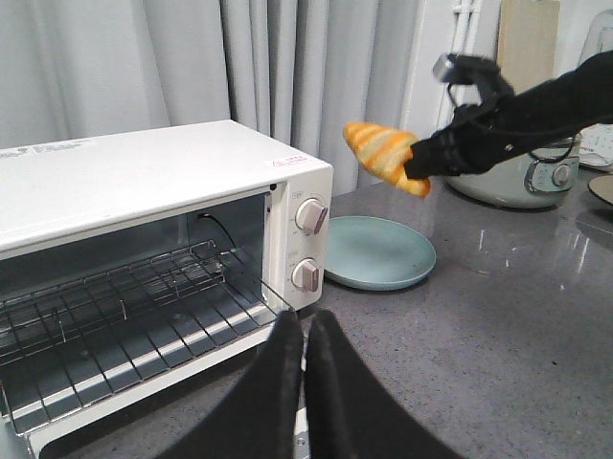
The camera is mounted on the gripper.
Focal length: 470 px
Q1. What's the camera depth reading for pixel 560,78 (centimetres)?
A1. Roughly 41.9 cm from the viewpoint.

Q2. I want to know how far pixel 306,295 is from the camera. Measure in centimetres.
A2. 54.5 cm or so.

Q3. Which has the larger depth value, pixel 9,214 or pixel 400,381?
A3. The more distant is pixel 400,381.

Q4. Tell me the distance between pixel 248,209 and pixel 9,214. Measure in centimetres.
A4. They're about 23.9 cm apart.

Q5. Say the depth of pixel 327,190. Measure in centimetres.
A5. Somewhere near 50.0 cm.

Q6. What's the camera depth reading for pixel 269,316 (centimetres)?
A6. It's 51.3 cm away.

